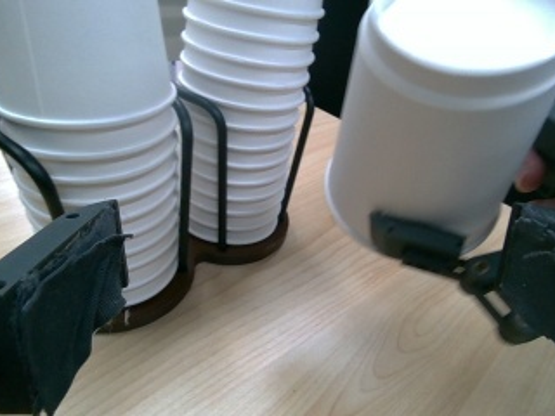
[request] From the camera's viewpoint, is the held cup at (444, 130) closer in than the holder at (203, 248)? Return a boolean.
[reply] true
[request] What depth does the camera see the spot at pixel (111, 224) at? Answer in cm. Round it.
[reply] Depth: 9 cm.
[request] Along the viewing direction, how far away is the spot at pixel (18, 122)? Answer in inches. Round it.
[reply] The camera is 6 in from the spot at pixel (18, 122).
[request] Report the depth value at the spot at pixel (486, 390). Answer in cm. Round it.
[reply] The spot at pixel (486, 390) sits about 24 cm away.
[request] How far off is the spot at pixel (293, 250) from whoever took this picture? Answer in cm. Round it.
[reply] 32 cm.
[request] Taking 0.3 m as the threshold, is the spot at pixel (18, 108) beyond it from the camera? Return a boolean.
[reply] false
